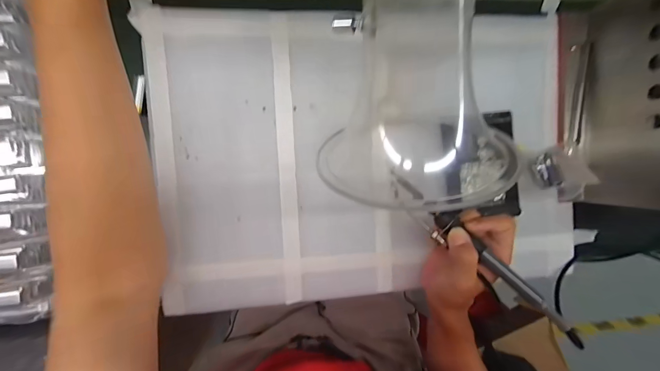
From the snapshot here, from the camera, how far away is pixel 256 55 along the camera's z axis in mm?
337

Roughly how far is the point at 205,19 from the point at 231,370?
47.4cm

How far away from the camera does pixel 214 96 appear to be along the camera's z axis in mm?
335

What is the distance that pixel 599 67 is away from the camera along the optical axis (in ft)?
1.196

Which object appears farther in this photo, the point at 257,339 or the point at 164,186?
the point at 257,339

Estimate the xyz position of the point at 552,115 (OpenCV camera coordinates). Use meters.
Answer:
(0.289, -0.091, 0.387)

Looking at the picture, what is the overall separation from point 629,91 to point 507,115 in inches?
5.17

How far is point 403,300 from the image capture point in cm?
50.0

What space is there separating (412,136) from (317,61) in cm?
13.9

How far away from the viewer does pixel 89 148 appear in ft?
0.675

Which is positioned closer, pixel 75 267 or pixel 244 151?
pixel 75 267

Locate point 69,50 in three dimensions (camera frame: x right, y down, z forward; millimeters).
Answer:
(-163, -84, 186)

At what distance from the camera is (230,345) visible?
1.434ft

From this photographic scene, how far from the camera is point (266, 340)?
17.78 inches

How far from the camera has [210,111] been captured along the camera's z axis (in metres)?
0.335

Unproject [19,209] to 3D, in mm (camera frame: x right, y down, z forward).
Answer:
(-269, 21, 258)

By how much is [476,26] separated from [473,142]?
300 millimetres

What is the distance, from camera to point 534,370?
25.83 inches

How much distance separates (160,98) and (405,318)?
0.483 m

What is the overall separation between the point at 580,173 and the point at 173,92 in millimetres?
470

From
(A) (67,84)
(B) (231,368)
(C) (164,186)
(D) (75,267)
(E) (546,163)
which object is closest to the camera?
(A) (67,84)

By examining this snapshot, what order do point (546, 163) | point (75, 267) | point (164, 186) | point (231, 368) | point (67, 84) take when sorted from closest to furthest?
point (67, 84), point (75, 267), point (164, 186), point (546, 163), point (231, 368)
